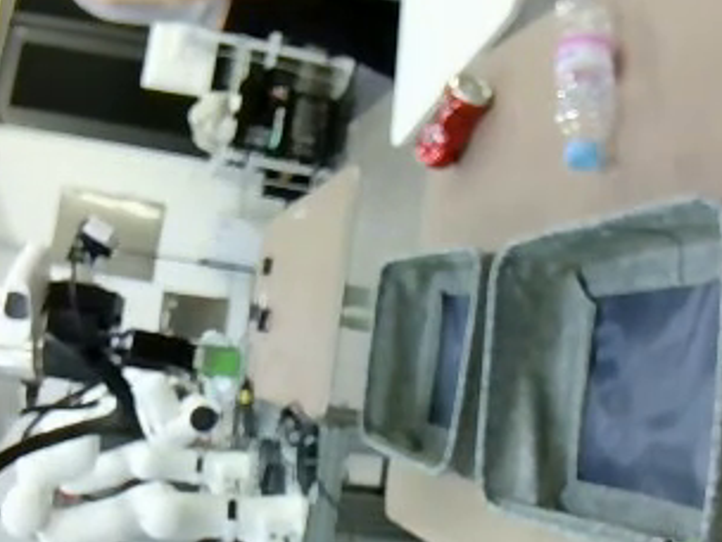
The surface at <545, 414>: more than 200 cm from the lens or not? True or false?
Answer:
false
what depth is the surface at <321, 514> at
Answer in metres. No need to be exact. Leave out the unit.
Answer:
1.96
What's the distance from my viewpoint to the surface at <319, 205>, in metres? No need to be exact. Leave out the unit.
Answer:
2.38
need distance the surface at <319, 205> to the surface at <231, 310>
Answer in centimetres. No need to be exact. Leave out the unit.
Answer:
382
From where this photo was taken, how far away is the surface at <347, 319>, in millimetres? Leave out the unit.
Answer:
2100
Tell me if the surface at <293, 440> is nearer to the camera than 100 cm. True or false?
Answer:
false
